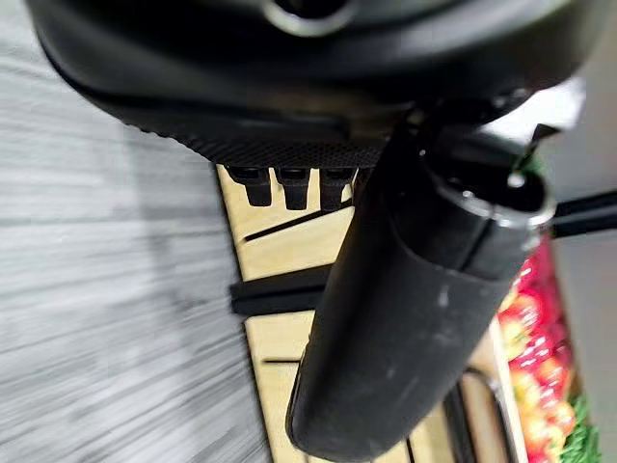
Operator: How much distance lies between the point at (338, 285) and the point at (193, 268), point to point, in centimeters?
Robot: 74.0 cm
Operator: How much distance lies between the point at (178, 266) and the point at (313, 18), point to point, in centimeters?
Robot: 75.7 cm
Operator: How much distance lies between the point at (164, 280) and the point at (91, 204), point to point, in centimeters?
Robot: 21.1 cm
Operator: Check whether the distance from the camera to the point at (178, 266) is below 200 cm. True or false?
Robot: true
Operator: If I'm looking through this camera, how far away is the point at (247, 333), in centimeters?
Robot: 81.3 cm
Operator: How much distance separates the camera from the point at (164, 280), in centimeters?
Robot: 68.0 cm
